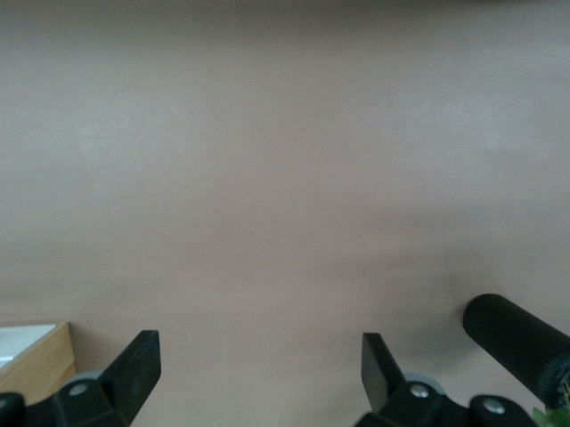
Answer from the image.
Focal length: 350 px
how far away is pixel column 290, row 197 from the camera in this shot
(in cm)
57.8 cm.
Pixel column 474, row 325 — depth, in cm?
59.9 cm.
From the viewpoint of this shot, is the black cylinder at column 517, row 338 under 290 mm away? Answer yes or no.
No.
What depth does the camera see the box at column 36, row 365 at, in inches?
20.4 in.
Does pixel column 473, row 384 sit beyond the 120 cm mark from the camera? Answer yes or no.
No.
